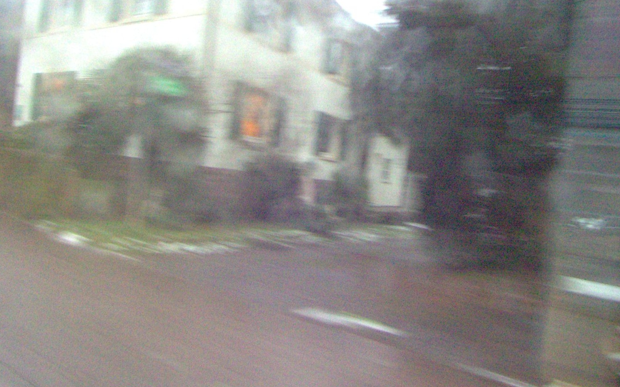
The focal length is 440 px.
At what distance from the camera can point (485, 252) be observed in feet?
23.5

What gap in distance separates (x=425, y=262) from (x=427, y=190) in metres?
3.27

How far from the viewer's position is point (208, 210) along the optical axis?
10240mm

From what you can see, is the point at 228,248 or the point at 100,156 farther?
the point at 100,156

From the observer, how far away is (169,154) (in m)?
11.2

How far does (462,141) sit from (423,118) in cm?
70

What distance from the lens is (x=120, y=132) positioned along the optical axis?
9.50 metres

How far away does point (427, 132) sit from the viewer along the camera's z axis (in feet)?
18.5

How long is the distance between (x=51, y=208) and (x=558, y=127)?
795 cm

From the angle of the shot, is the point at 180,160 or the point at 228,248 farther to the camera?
the point at 180,160

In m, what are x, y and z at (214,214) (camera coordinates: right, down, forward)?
(-2.21, 0.46, 10.08)

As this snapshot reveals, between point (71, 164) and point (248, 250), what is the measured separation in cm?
434

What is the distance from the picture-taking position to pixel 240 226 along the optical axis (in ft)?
32.4

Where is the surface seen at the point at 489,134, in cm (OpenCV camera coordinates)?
(230, -73, 570)

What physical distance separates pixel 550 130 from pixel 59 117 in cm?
799

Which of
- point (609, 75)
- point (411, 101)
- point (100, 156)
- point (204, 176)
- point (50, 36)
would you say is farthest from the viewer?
point (50, 36)

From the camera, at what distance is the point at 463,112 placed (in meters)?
6.09

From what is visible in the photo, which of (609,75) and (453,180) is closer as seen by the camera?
(609,75)

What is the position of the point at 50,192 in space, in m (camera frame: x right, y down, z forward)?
(-4.50, -0.02, 7.50)

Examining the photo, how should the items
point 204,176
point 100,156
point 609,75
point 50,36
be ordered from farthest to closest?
point 50,36 → point 204,176 → point 100,156 → point 609,75

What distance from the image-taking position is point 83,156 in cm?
870

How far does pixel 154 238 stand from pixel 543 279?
243 inches

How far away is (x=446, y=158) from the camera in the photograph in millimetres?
6286
